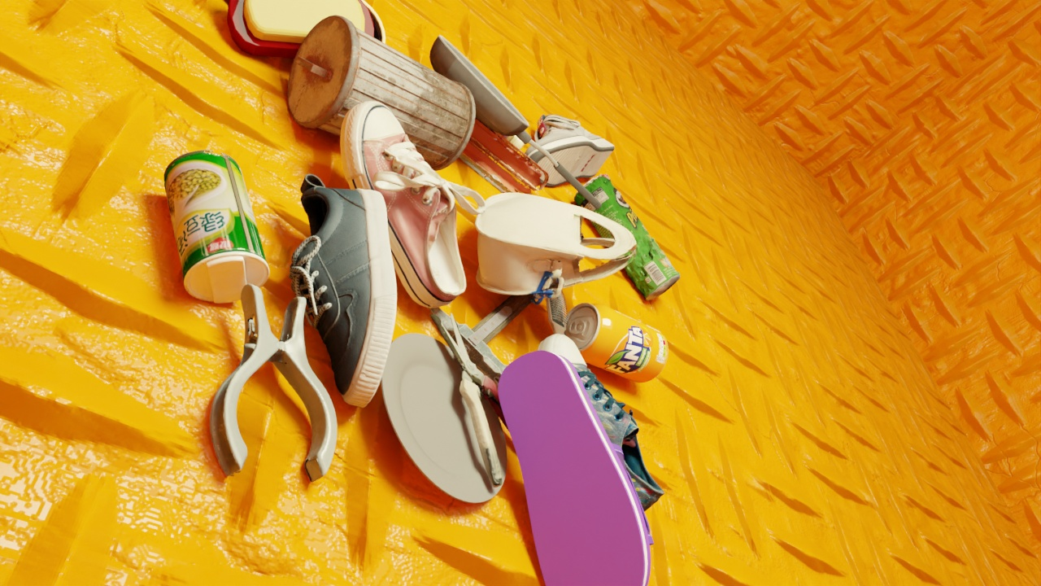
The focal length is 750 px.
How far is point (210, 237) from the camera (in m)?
0.611
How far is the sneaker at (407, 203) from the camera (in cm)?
80.0
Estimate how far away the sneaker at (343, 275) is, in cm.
69.2
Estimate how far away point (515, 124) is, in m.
1.087
